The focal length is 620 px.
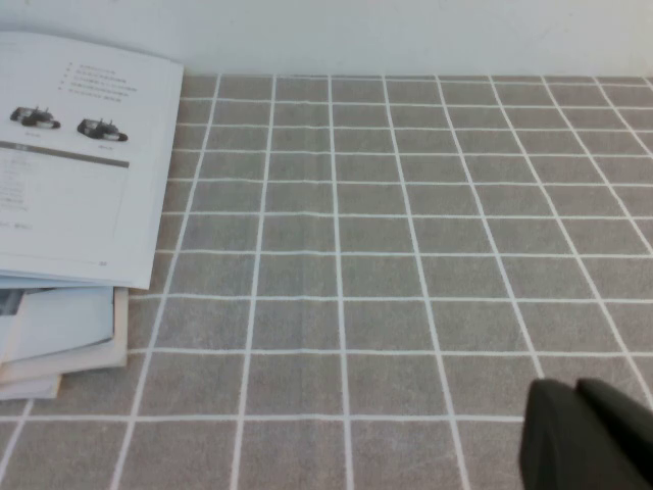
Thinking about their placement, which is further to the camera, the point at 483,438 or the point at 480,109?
the point at 480,109

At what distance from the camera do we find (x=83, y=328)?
1.013 feet

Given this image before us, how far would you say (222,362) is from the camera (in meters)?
0.308

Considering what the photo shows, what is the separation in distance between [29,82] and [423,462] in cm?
37.9

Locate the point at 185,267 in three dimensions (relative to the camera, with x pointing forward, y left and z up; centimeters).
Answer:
(36.0, 8.1, -0.5)

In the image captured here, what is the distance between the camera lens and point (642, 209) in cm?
42.0

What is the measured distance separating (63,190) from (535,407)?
335mm

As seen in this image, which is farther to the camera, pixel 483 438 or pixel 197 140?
pixel 197 140

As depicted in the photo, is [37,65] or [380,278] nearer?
[380,278]

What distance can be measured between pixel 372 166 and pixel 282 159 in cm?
6.7

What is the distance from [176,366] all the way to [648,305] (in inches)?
10.26

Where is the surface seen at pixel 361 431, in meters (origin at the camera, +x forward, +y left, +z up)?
(0.282, -0.017, -0.078)

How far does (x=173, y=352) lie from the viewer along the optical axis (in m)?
0.312

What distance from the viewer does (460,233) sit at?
39.4 centimetres

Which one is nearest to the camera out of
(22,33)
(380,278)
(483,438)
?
(483,438)

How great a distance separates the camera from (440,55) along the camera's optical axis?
555 millimetres

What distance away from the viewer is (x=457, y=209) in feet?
1.359

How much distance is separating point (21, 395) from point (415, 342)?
7.52 inches

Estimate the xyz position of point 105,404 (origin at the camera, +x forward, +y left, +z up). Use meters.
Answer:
(0.287, 0.101, -0.067)

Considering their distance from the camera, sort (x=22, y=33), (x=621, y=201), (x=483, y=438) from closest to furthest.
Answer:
(x=483, y=438)
(x=621, y=201)
(x=22, y=33)

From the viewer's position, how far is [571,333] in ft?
1.094

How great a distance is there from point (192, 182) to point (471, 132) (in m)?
0.223

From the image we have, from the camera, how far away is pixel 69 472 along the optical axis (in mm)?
261
